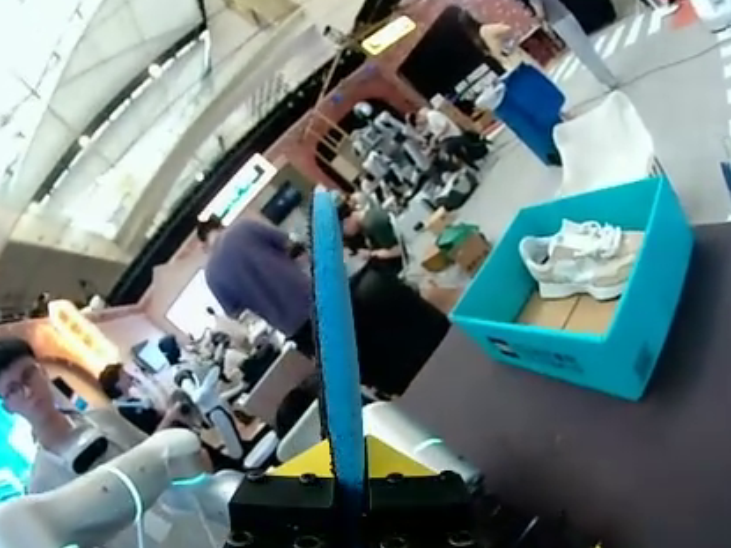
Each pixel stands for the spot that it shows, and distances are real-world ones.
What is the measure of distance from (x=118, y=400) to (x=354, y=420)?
2.87m

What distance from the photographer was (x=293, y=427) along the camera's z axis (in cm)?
130.3

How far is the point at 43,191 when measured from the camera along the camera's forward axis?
3866mm

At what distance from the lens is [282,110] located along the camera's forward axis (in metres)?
6.88

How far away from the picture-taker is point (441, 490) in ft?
0.24

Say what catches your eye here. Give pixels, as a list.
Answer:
- insole [333,311]

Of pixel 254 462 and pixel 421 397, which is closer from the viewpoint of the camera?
pixel 421 397

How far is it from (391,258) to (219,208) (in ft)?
17.42

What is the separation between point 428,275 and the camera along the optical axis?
10.415ft

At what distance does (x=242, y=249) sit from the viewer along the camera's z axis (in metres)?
1.97

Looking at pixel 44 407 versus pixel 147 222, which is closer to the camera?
pixel 44 407

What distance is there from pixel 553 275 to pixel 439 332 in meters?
1.21

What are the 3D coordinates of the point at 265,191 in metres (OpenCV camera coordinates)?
(-1.937, -1.632, 6.927)

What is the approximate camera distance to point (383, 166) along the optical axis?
4970 mm

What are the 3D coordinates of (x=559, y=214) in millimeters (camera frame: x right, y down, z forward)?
(378, -122, 651)

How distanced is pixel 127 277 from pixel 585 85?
838.4 cm

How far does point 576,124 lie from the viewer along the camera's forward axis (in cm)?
153.1

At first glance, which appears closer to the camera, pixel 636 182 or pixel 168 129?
pixel 636 182
